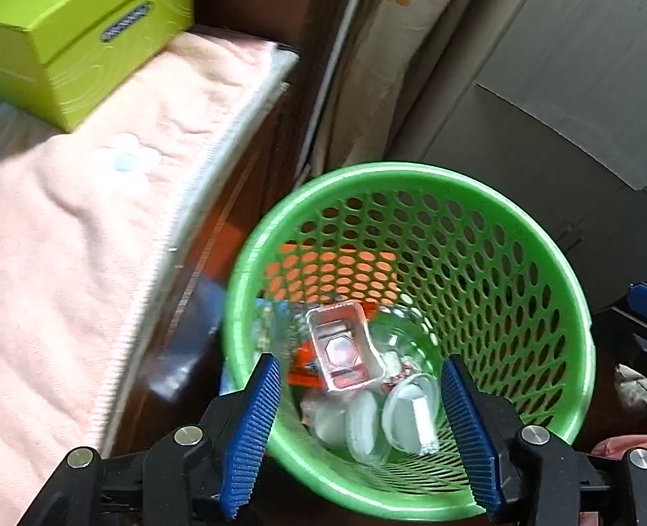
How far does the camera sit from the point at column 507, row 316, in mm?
336 millimetres
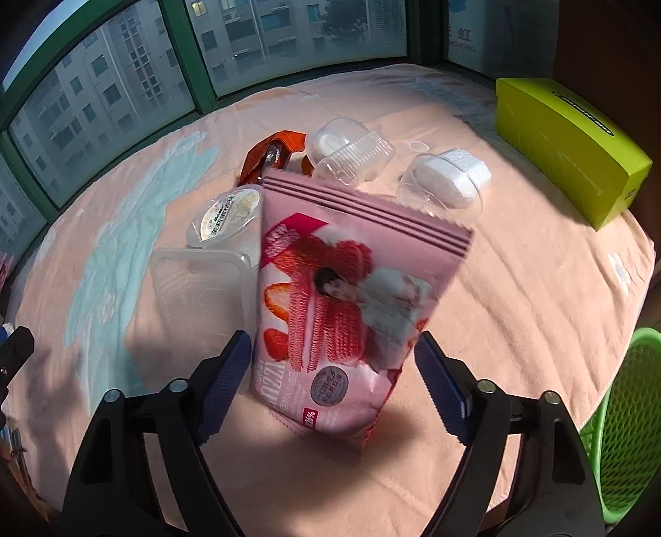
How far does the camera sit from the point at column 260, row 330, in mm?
104 millimetres
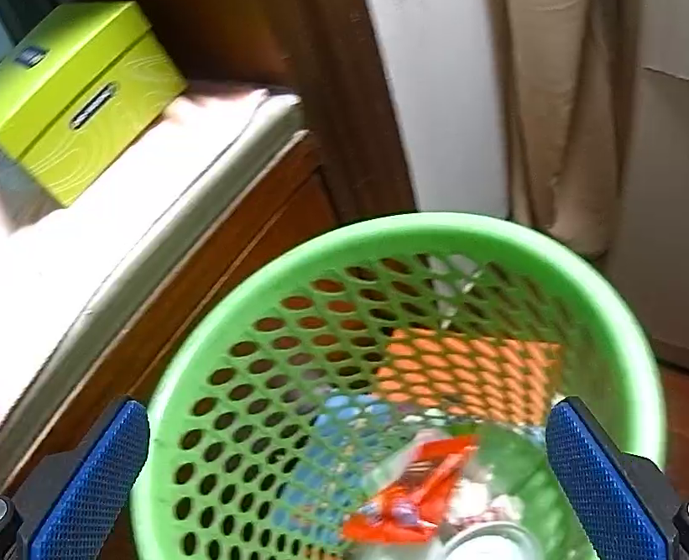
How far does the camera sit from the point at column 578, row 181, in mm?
745 millimetres
